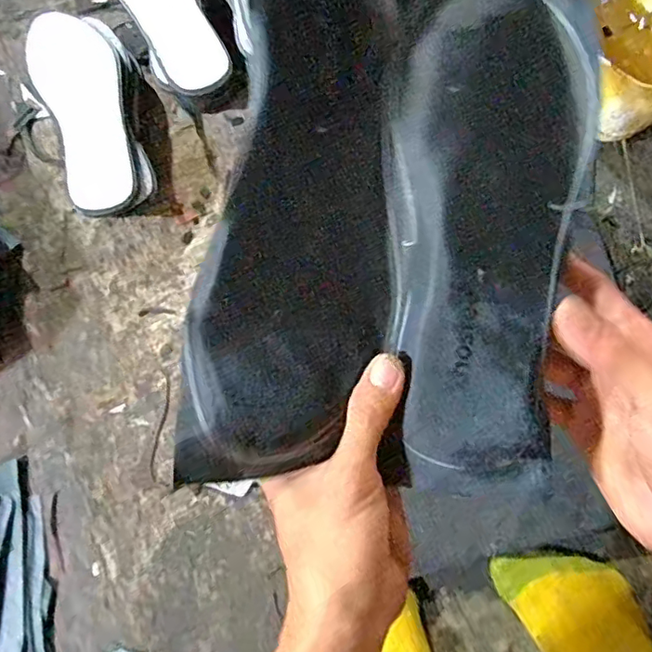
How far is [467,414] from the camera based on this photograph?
27.2 cm

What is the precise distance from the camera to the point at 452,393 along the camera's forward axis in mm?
274

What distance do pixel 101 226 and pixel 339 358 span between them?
455 mm

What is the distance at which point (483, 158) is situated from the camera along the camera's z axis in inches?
10.10

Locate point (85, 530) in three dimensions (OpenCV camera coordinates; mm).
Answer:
(-227, 190, 600)

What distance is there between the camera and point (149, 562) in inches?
23.08

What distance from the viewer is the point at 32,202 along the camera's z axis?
0.636 meters

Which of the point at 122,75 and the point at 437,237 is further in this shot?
the point at 122,75

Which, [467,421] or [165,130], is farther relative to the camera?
[165,130]

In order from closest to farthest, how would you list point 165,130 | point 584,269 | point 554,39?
point 554,39 → point 584,269 → point 165,130

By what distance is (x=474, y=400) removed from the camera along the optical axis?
10.69 inches

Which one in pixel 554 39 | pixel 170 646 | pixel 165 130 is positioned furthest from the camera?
pixel 165 130

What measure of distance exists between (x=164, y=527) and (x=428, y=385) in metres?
0.406

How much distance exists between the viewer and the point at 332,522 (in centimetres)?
26.2

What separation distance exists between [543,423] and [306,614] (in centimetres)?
13.9

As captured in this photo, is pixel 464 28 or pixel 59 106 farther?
pixel 59 106

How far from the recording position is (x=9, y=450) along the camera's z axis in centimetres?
64.2

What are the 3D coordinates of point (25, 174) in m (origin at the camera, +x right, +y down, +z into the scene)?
(-0.345, -0.185, 0.644)

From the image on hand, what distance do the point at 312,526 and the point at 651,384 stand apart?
0.164 metres

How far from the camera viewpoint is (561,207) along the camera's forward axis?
246 millimetres

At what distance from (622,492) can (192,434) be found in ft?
0.691

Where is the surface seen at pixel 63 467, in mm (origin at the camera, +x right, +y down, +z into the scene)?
(-258, 133, 611)

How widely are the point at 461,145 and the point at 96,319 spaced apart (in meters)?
0.489
